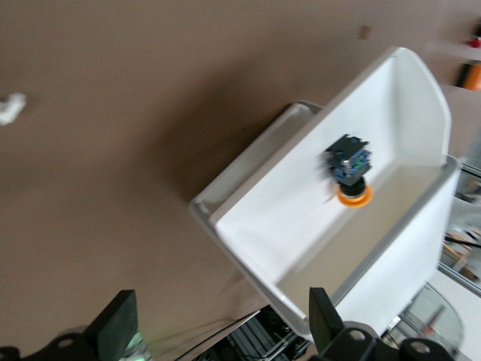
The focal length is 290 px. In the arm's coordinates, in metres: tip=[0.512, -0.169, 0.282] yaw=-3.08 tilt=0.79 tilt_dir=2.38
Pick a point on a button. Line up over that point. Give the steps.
Button: pixel (349, 168)
Going straight down, the gripper lands at: (101, 123)
Error right in the image ~ 0.229 m
Error up in the image ~ -0.048 m
Image right, in the arm's axes = (cos(yaw), sin(yaw)) = (cos(-3.08), sin(-3.08)) = (-0.998, -0.062)
Image up, in the arm's axes = (-sin(yaw), cos(yaw)) = (0.062, -0.998)
Move = error right * image right + error up * image up = 0.229 * (-0.998, -0.062) + (-0.048) * (0.062, -0.998) = (-0.232, 0.034) m
Goal = tip + move = (0.512, -0.169) + (-0.232, 0.034) = (0.280, -0.135) m
Length of the move = sqrt((-0.232)**2 + 0.034**2) = 0.234 m
Lined up already (within 0.02 m)? 0.234 >= 0.02, so no
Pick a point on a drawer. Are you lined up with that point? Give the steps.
Drawer: pixel (301, 241)
Going straight down, the gripper lands at: (101, 123)
Error right in the image ~ 0.180 m
Error up in the image ~ -0.162 m
Image right, in the arm's axes = (cos(yaw), sin(yaw)) = (cos(-3.08), sin(-3.08)) = (-0.998, -0.062)
Image up, in the arm's axes = (-sin(yaw), cos(yaw)) = (0.062, -0.998)
Move = error right * image right + error up * image up = 0.180 * (-0.998, -0.062) + (-0.162) * (0.062, -0.998) = (-0.190, 0.151) m
Goal = tip + move = (0.512, -0.169) + (-0.190, 0.151) = (0.322, -0.018) m
Length of the move = sqrt((-0.190)**2 + 0.151**2) = 0.243 m
Lined up (within 0.02 m)? 0.243 >= 0.02, so no
